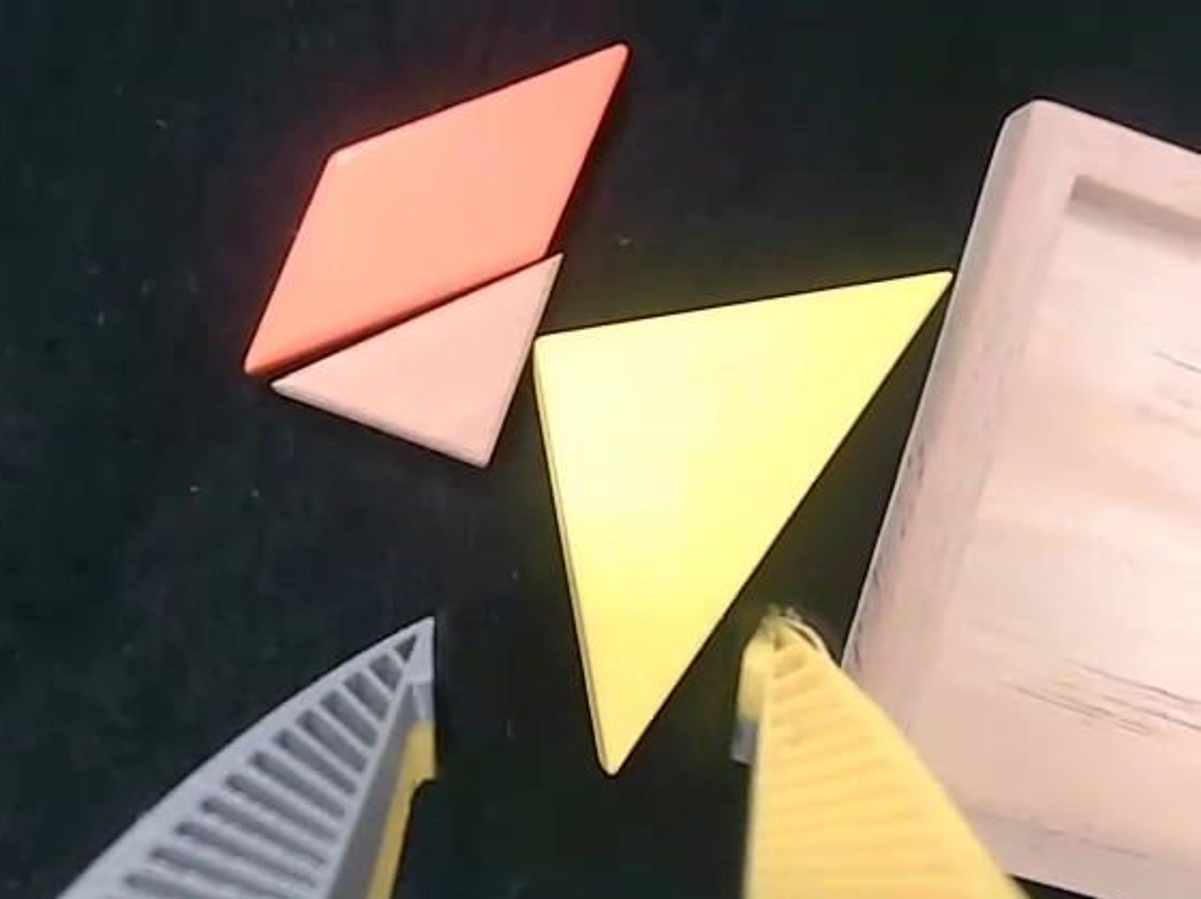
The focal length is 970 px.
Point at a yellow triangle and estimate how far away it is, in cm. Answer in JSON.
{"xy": [688, 474], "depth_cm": 14.8}
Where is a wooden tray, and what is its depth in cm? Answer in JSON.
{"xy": [966, 409], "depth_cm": 15.6}
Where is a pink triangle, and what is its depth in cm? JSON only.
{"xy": [433, 375], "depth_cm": 14.5}
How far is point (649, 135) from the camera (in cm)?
15.4
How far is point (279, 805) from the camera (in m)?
0.10
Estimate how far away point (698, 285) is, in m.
0.15
